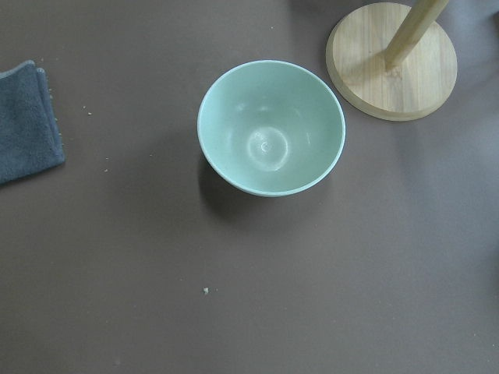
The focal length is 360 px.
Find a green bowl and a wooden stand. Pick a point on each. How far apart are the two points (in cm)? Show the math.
Green bowl: at (270, 121), depth ~ 37.1 cm
Wooden stand: at (392, 61), depth ~ 39.3 cm
Offset across the image ~ 15.1 cm
Depth offset = 39.3 - 37.1 = 2.2 cm
Total distance = sqrt(offset across the image**2 + depth offset**2) = sqrt(15.1**2 + 2.2**2) = 15.3 cm
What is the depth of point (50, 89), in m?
0.387
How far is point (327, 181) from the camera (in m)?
0.372
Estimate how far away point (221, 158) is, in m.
0.340
